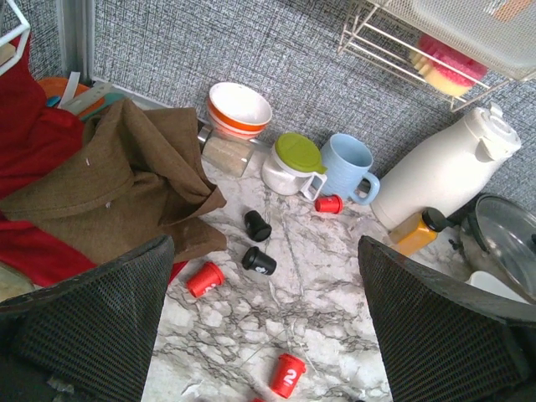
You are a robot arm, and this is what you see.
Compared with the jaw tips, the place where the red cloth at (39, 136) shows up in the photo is higher.
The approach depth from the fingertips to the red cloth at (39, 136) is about 269 mm.
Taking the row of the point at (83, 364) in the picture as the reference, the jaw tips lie above it.
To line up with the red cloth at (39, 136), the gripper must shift left.
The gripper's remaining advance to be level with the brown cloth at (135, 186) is 188 mm.
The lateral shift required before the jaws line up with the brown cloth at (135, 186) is 155 mm left.
